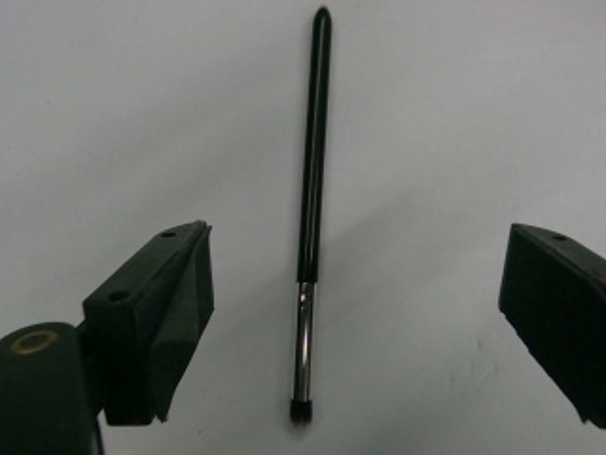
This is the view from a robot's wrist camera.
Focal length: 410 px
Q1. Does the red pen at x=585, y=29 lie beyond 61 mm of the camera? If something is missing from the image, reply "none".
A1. none

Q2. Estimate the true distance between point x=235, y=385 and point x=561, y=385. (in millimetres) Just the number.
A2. 102

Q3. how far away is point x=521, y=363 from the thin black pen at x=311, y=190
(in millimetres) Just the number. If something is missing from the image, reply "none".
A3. 97

